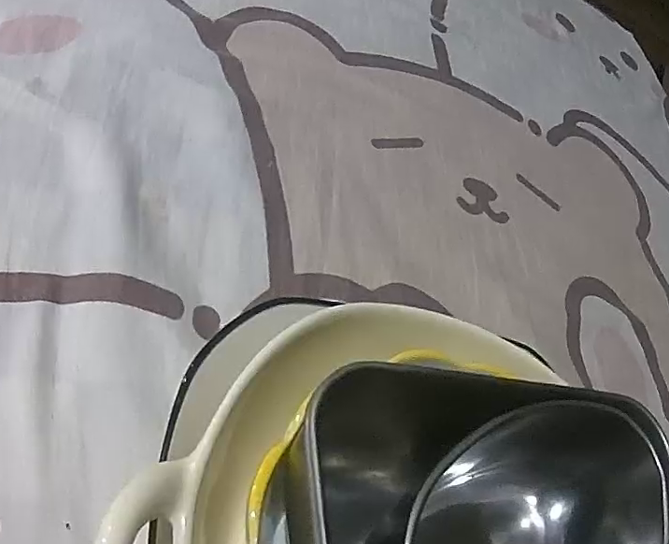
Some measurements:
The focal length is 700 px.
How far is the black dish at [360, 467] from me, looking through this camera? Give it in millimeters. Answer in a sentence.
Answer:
Its depth is about 162 millimeters.
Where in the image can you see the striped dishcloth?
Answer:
This photo doesn't show any striped dishcloth.
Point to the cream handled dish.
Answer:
[229, 421]
